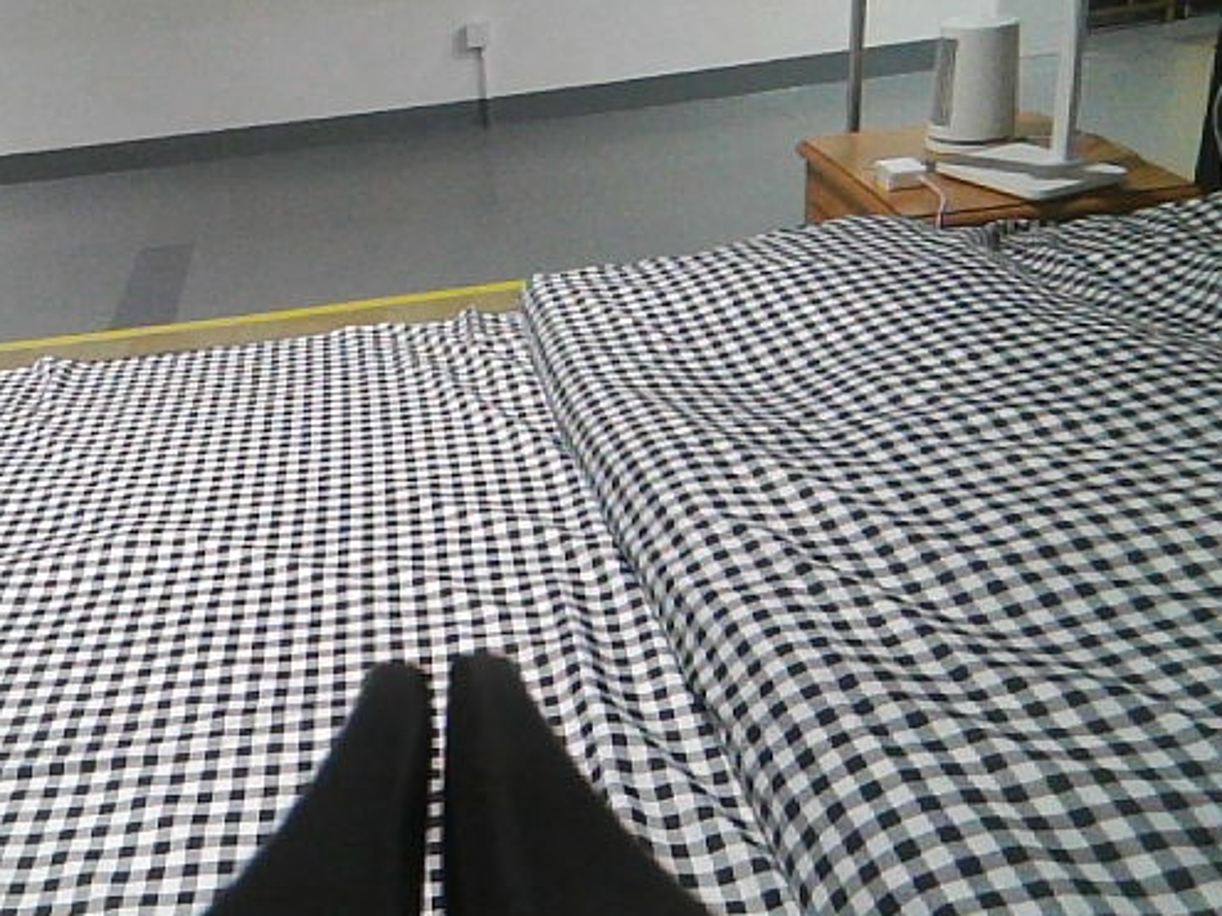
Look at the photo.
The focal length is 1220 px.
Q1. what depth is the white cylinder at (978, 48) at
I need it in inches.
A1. The camera is 71.9 in from the white cylinder at (978, 48).

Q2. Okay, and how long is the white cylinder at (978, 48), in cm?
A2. I make the white cylinder at (978, 48) about 17.7 cm.

